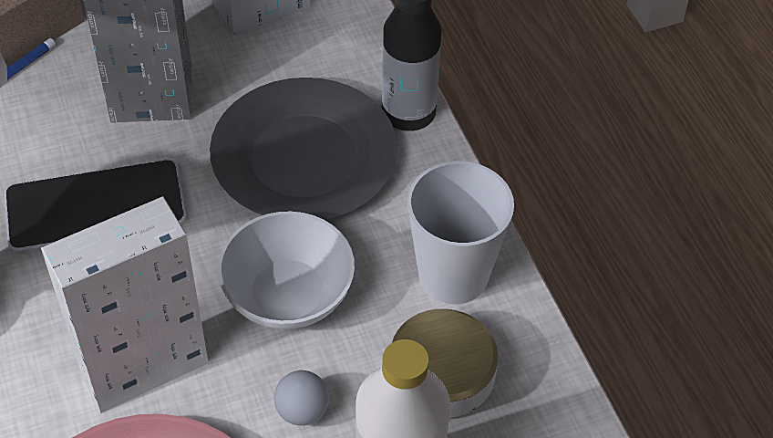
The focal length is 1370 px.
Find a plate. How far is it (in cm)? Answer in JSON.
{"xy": [304, 148], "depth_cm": 123.9}
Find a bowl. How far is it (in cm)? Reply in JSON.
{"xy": [285, 269], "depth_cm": 116.0}
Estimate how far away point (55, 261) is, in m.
0.950
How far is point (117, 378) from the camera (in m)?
1.054
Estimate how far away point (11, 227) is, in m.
1.176
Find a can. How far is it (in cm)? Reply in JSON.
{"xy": [456, 355], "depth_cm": 107.6}
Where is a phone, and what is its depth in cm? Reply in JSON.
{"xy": [86, 202], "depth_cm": 119.4}
